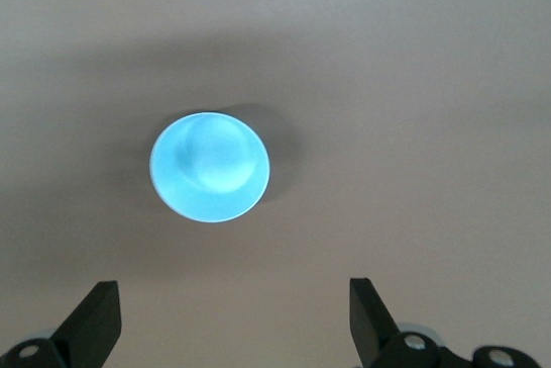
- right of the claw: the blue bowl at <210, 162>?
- No
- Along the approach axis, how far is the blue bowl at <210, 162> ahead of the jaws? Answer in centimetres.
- 28.1 cm
